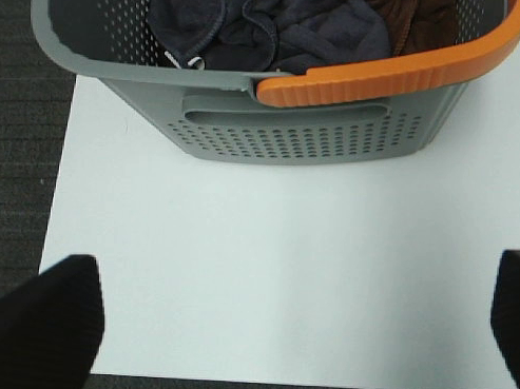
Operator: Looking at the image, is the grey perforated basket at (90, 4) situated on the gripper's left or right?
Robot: Left, as far as I can tell.
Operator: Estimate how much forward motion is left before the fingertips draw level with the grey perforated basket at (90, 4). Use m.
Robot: That'd be 0.238 m.
